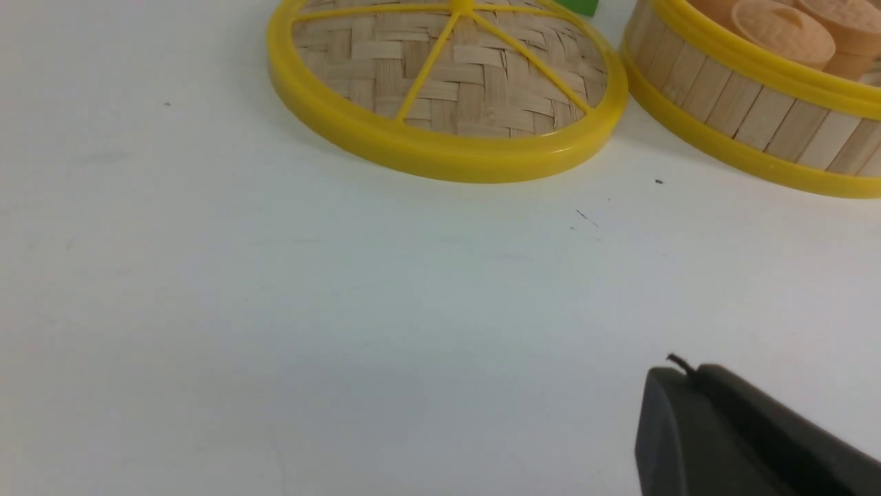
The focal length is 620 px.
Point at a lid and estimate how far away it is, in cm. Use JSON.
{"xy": [469, 91], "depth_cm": 33.3}
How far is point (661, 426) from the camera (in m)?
0.102
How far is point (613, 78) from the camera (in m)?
0.387
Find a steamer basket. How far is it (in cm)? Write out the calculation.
Position in the image: (784, 119)
Edge pixels: (735, 167), (772, 53)
Size in pixels = √((772 - 735)² + (167 - 53)²) = 120 px
Physical size ≈ 6.6 cm
Depth = focal length · physical size / size in pixels = 620 · 6.6 / 120 = 34.1 cm
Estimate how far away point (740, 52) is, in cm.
33.8
